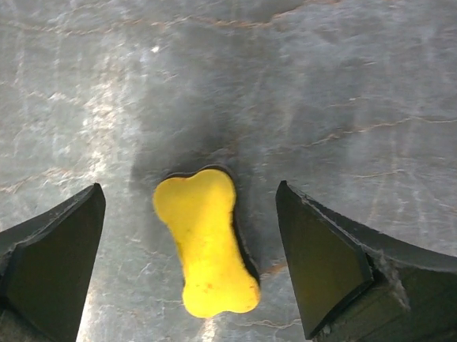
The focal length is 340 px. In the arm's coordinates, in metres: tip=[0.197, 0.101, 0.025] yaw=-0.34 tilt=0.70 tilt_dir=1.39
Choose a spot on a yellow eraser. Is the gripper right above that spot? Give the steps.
Yellow eraser: pixel (194, 199)
Where the gripper would land: (190, 191)
Offset right in the picture ≈ 0.002 m
Offset up in the picture ≈ -0.003 m
Picture right, in the arm's axes = (cos(yaw), sin(yaw)) = (cos(-0.34), sin(-0.34)) = (0.943, -0.333)
Picture up, in the arm's axes = (-sin(yaw), cos(yaw)) = (0.333, 0.943)
Move = offset right * picture right + offset up * picture up = 0.002 * (0.943, -0.333) + (-0.003) * (0.333, 0.943) = (0.001, -0.003) m
Goal = tip + move = (0.197, 0.101) + (0.001, -0.003) = (0.198, 0.098) m
Distance to move = sqrt(0.001^2 + (-0.003)^2) = 0.003 m
Lined up (within 0.02 m)? 0.003 < 0.02, so yes
